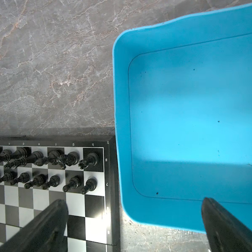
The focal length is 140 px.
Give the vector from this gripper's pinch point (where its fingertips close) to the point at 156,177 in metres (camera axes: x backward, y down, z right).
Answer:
(-0.094, 0.015, 0.037)

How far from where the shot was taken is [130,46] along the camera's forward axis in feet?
0.545

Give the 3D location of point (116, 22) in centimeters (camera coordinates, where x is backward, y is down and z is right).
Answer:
(-20.5, -14.1, -1.3)

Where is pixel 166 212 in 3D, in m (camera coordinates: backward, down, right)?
(-0.153, 0.089, 0.044)

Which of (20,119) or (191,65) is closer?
(191,65)

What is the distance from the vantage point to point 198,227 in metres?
0.124

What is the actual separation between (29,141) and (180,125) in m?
0.233

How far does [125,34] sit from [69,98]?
0.135 m

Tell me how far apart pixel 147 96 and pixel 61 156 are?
133 millimetres

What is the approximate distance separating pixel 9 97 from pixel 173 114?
0.291m

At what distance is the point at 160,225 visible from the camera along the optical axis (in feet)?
0.425

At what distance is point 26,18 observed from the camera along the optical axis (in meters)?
0.255

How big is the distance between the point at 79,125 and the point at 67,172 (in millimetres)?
68

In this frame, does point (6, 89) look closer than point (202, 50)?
No

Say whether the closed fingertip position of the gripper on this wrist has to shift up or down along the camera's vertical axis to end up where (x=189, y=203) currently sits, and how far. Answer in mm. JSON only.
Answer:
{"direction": "down", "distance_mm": 39}

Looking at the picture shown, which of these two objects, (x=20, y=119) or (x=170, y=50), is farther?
(x=20, y=119)

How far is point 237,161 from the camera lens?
16.0 centimetres

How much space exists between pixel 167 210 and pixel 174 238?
0.205ft

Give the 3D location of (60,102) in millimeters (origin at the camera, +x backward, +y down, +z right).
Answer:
(-238, -35, -106)

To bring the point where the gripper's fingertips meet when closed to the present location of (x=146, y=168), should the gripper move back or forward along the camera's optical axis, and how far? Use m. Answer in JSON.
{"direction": "forward", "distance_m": 0.098}

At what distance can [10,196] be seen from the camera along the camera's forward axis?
253 mm

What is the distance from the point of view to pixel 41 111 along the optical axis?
250 millimetres

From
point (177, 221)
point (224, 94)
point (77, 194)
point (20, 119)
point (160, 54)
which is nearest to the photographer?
point (177, 221)

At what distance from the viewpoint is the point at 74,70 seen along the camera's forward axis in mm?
228

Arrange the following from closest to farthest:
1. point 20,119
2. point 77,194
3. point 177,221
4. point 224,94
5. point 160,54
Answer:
point 177,221 < point 224,94 < point 160,54 < point 77,194 < point 20,119

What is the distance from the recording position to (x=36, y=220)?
0.076 m

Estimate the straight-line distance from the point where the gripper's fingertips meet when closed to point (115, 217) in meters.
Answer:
0.127
